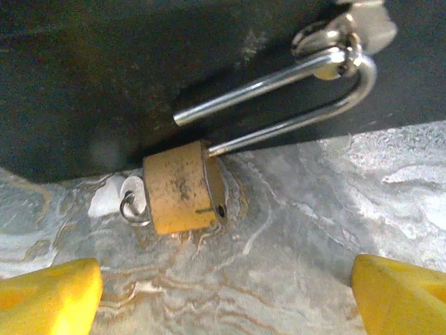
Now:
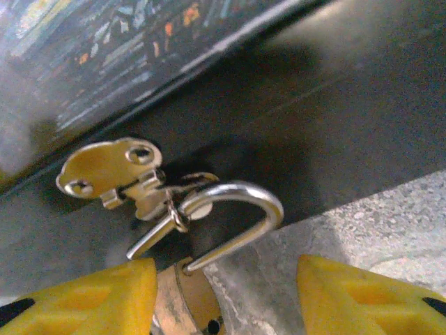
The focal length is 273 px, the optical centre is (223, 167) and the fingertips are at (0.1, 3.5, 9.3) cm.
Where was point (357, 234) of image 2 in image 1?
[389, 144]
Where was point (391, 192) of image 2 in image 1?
[414, 125]
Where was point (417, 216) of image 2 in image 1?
[435, 138]
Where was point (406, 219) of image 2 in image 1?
[427, 139]
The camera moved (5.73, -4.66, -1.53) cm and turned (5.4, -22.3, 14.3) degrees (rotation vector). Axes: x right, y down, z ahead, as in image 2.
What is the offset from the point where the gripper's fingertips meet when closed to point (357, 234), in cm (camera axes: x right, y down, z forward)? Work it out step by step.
Same point in image 1: (389, 144)
Lens distortion: small
Corrected for the turn = (389, 144) rotated by (-5.4, 22.3, -14.3) degrees = (573, 92)
Shift in x = 573 − 357 = 216 px
Pixels from centre = 573 − 223 = 350 px
Depth = (focal length × move right − pixels from centre × move ahead) ÷ shift = (273 × 5.73 − 350 × (-1.53)) ÷ 216 = (1564.29 − (-535.5)) ÷ 216 = 2099.79 ÷ 216 = 9.7 cm
Right of the camera = (x − centre x) × depth ÷ focal length = (357 − 223) × 9.7 ÷ 273 = 4.8 cm
Down from the camera = (y − centre y) × depth ÷ focal length = (234 − 167) × 9.7 ÷ 273 = 2.4 cm
From the fingertips = (right, down, depth) − fingertips = (4.8, 2.4, 9.7) − (0.1, 3.5, 9.3) = (4.7, -1.1, 0.4) cm
Between the fingers? maybe
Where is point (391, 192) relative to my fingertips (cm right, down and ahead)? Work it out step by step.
Same point in image 1: (414, 125)
Lens distortion: small
Corrected for the turn = (414, 125) rotated by (-5.4, 22.3, -14.3) degrees = (611, 54)
Shift in x = 611 − 391 = 220 px
Pixels from centre = 611 − 223 = 388 px
Depth = (focal length × move right − pixels from centre × move ahead) ÷ shift = (273 × 5.73 − 388 × (-1.53)) ÷ 220 = (1564.29 − (-593.64)) ÷ 220 = 2157.93 ÷ 220 = 9.8 cm
Right of the camera = (x − centre x) × depth ÷ focal length = (391 − 223) × 9.8 ÷ 273 = 6.0 cm
Down from the camera = (y − centre y) × depth ÷ focal length = (192 − 167) × 9.8 ÷ 273 = 0.9 cm
From the fingertips = (right, down, depth) − fingertips = (6.0, 0.9, 9.8) − (0.1, 3.5, 9.3) = (5.9, -2.6, 0.5) cm
Between the fingers? no
